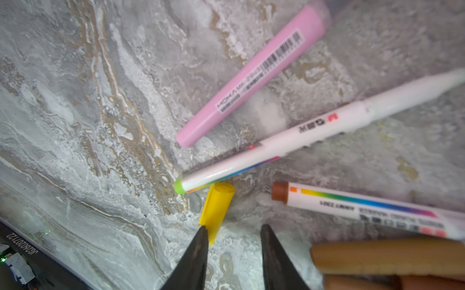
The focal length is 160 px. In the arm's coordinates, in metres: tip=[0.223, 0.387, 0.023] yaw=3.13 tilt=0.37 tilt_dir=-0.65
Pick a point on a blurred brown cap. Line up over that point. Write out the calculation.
Blurred brown cap: pixel (377, 256)
Spot straight below the gripper: (236, 223)
Gap right in the image ≈ 0.069 m
Gap up in the image ≈ 0.007 m, ignoring height (the point only appears below the landing spot because of the viewpoint)
Image right, in the arm's axes = (cos(yaw), sin(yaw)) = (cos(3.13), sin(3.13)) = (-1.000, 0.012)
Image up, in the arm's axes = (-sin(yaw), cos(yaw)) = (-0.012, -1.000)
Move = gap right · image right + gap up · image up = 0.069 · (-1.000, 0.012) + 0.007 · (-0.012, -1.000) = (-0.069, -0.006) m
New position = tip + move = (0.223, 0.387) + (-0.069, -0.006) = (0.154, 0.381) m
Distance to move = √((-0.069)² + (-0.006)²) = 0.069 m
Lined up to begin with (within 0.02 m)? 0.069 ≥ 0.02, so no
